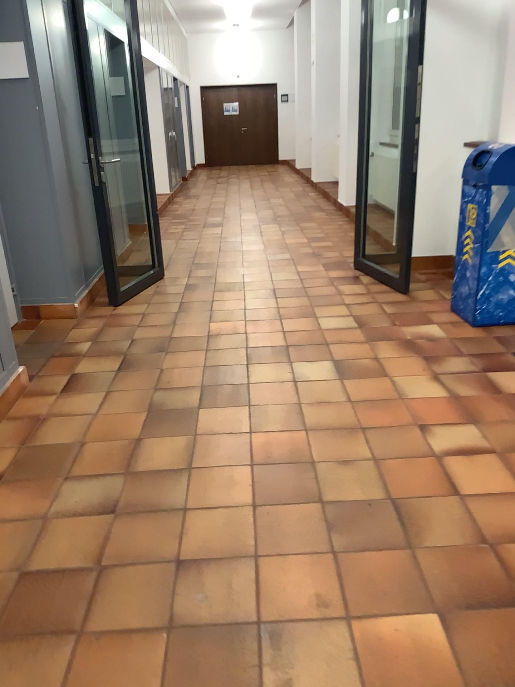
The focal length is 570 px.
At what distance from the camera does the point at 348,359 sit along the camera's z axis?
10.5ft

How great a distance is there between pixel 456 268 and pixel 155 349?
6.58 ft

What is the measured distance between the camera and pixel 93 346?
357 cm

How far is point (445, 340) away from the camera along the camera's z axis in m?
3.40

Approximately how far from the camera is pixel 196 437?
250 centimetres

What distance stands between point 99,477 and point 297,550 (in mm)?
870

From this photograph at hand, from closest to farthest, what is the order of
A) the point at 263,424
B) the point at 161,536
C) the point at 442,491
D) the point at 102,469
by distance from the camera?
the point at 161,536 → the point at 442,491 → the point at 102,469 → the point at 263,424

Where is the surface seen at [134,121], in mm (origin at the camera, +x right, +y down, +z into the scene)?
(-971, -1709, 4527)

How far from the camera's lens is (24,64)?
11.9 ft

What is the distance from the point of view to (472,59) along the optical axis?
14.5 ft

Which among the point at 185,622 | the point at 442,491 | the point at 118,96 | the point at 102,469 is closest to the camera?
the point at 185,622

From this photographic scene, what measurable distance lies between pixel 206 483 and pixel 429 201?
3.54 metres

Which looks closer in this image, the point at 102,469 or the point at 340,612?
the point at 340,612

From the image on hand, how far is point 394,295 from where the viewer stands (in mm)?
4246

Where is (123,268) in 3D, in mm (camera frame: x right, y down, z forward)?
(-1056, -537, 4527)

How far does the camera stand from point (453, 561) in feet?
5.77

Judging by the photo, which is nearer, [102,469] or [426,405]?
[102,469]

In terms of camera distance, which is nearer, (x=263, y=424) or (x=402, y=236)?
(x=263, y=424)

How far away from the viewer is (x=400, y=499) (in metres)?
2.05

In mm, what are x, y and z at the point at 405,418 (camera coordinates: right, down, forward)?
(675, 375, 2586)

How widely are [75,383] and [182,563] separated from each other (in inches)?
61.1

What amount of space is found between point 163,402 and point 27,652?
1394 mm

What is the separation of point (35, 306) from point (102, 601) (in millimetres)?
2924
